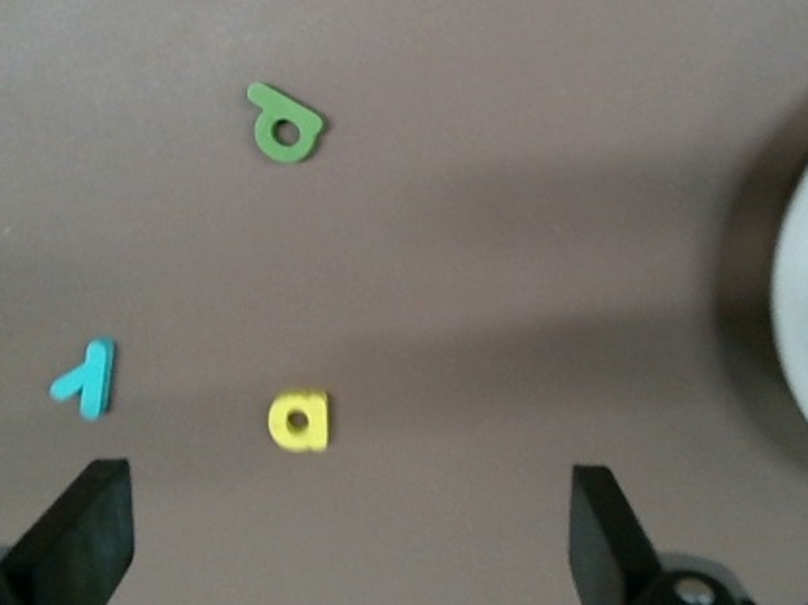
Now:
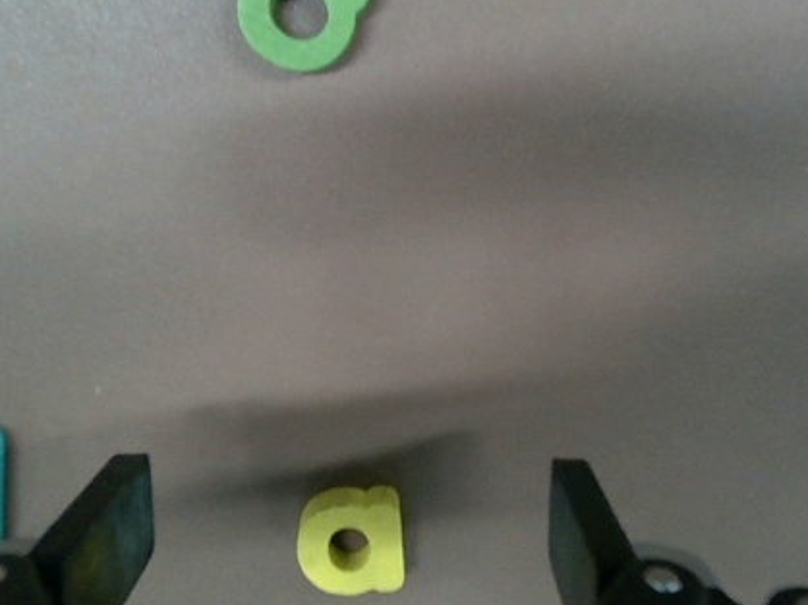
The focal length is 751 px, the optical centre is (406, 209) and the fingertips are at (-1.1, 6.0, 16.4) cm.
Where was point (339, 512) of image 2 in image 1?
[292, 401]
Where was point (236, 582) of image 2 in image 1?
[233, 437]
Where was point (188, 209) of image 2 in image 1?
[222, 230]
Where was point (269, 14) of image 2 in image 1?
[270, 132]
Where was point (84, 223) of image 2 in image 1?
[166, 233]
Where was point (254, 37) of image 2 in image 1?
[262, 144]
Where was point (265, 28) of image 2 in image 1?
[268, 139]
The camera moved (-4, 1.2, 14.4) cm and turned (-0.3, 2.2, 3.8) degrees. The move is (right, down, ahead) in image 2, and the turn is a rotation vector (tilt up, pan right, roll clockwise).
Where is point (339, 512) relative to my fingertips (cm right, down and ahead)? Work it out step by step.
Match in image 1: (292, 401)
Lens distortion: small
Corrected for the turn = (292, 401) rotated by (0.3, -2.2, -3.8) degrees = (275, 406)
Disparity in y = 406 - 512 = -106 px
Pixels from centre = 406 - 209 = 197 px
Depth = (focal length * move down - pixels from centre * move ahead) / disparity = (751 * 1.2 - 197 * 14.4) / (-106) = (901.2 - 2836.8) / (-106) = -1935.6 / (-106) = 18.3 cm
Right of the camera = (x - centre x) * depth / focal length = (339 - 406) * 18.3 / 751 = -1.6 cm
Down from the camera = (y - centre y) * depth / focal length = (512 - 209) * 18.3 / 751 = 7.4 cm
From the fingertips = (right, down, depth) - fingertips = (-1.6, 7.4, 18.3) - (-1.1, 6.0, 16.4) = (-0.5, 1.4, 1.9) cm
Is that point where the fingertips would close? no
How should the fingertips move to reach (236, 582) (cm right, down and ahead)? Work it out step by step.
Match in image 1: (233, 437)
Lens distortion: small
Corrected for the turn = (233, 437) rotated by (0.3, -2.2, -3.8) degrees = (218, 447)
Disparity in y = 447 - 582 = -135 px
Pixels from centre = 447 - 209 = 238 px
Depth = (focal length * move down - pixels from centre * move ahead) / disparity = (751 * 1.2 - 238 * 14.4) / (-135) = (901.2 - 3427.2) / (-135) = -2526 / (-135) = 18.7 cm
Right of the camera = (x - centre x) * depth / focal length = (236 - 406) * 18.7 / 751 = -4.2 cm
Down from the camera = (y - centre y) * depth / focal length = (582 - 209) * 18.7 / 751 = 9.3 cm
From the fingertips = (right, down, depth) - fingertips = (-4.2, 9.3, 18.7) - (-1.1, 6.0, 16.4) = (-3.1, 3.3, 2.3) cm
Is that point where the fingertips would close? no
